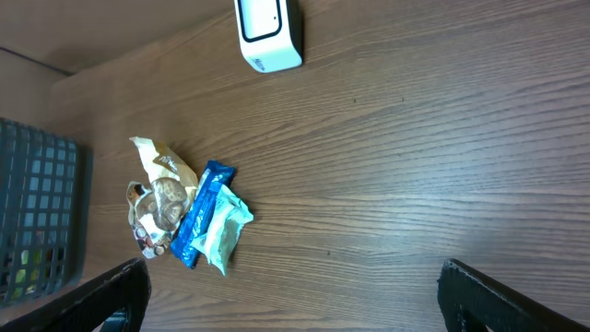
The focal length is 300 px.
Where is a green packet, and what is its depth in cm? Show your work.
Location: (216, 243)
Edges: (207, 261), (239, 199)
Size in pixels = sqrt((239 - 207)^2 + (261 - 199)^2) = 70 px
Physical size: about 10.9 cm
Depth = focal length * physical size / size in pixels = 300 * 10.9 / 70 = 46.7 cm
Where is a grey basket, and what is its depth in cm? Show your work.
Location: (46, 164)
Edges: (46, 133), (46, 294)
Size in pixels = 294 - 133 = 161 px
Physical size: about 34.3 cm
Depth = focal length * physical size / size in pixels = 300 * 34.3 / 161 = 63.9 cm
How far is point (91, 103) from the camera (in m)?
0.789
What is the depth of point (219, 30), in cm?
59.4
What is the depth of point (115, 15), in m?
0.635
